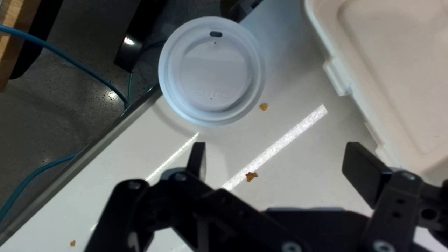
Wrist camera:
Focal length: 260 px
Input: How far is the lid located at (212, 71) from me, looking through this camera in centimeters?
Output: 23.7 centimetres
Input: Hey, how wide's the lid located at (212, 71) in centimeters?
Output: 9.1 centimetres
